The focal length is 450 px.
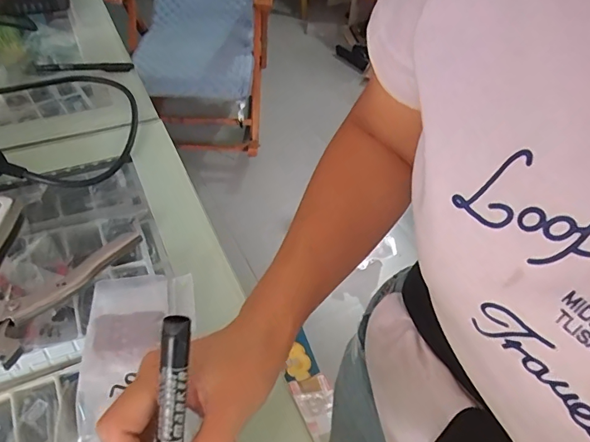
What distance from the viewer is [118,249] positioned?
0.407 m

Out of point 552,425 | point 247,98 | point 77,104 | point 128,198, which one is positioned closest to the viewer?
point 552,425

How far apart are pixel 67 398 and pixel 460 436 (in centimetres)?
39.3

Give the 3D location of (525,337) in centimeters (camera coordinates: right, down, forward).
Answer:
(9.9, 5.1, 20.2)

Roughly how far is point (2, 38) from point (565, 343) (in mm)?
1286

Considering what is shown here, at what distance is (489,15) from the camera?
0.193 meters

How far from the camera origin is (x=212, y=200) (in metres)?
1.833

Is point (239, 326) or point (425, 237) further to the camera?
point (239, 326)

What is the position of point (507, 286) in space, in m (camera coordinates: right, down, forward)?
(0.092, 0.029, 0.203)

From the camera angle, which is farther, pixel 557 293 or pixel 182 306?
pixel 182 306

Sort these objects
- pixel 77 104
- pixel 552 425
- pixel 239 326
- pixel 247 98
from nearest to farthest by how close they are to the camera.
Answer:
pixel 552 425 < pixel 239 326 < pixel 77 104 < pixel 247 98

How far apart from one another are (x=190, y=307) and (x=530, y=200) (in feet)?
0.892

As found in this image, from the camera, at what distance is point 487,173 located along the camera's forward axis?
0.658 ft

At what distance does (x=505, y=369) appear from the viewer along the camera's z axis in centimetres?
22.3

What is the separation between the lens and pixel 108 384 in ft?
1.070

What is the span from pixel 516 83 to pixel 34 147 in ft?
1.707

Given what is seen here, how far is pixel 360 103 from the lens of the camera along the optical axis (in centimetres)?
36.6

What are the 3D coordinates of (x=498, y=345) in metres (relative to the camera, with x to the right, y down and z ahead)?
(0.095, 0.059, 0.218)

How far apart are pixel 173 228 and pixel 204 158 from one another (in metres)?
1.383

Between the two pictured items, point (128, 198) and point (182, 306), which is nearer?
point (182, 306)

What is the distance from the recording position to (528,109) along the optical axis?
0.605ft

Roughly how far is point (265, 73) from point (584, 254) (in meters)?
2.288

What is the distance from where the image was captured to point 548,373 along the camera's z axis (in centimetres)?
20.0
